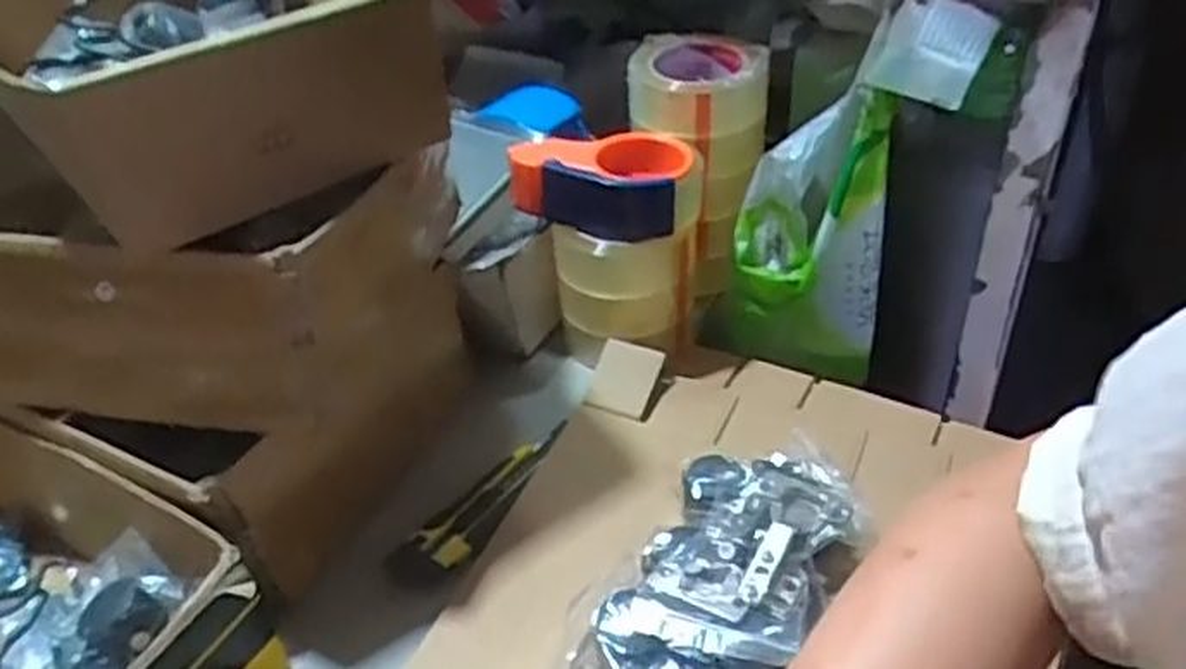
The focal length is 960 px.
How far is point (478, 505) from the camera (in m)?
0.678
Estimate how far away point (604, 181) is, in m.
0.750
